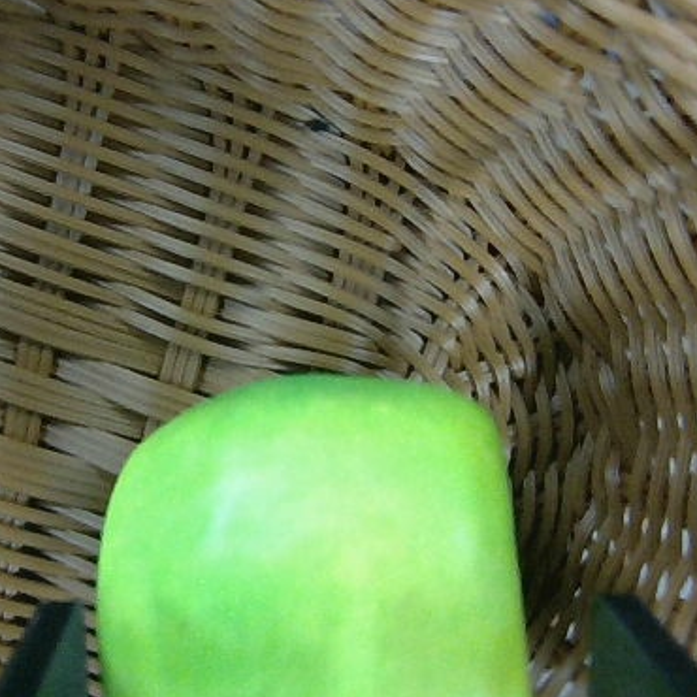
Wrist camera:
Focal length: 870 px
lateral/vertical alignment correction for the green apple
1 cm left, 2 cm up
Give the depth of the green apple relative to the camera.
Roughly 14 cm
